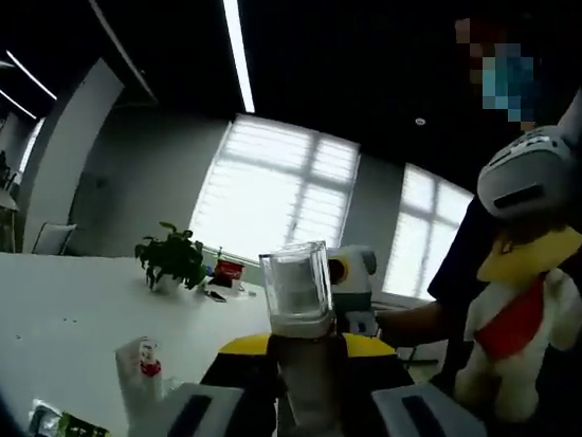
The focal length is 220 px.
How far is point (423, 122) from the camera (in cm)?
169.0
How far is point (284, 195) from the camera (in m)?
2.646
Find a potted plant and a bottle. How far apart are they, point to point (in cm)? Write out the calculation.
Potted plant: pixel (170, 257), depth ≈ 87.8 cm
Bottle: pixel (297, 297), depth ≈ 8.9 cm
Gap in the image plane ≈ 62.4 cm
Depth gap = 87.8 - 8.9 = 78.9 cm
Total distance = √(gap in the image plane² + depth gap²) = √(62.4² + 78.9²) = 100.6 cm
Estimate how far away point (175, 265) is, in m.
0.883
